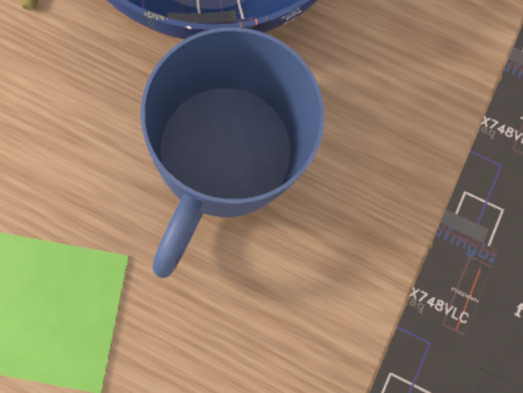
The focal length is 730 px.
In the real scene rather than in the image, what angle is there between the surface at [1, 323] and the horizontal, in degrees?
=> roughly 0°
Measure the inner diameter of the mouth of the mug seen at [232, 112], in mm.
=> roughly 81 mm
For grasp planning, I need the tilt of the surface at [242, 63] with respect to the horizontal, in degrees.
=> roughly 86°
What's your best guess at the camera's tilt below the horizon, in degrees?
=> roughly 78°
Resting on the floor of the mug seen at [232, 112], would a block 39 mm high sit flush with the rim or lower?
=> yep
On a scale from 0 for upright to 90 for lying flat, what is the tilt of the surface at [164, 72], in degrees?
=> roughly 3°
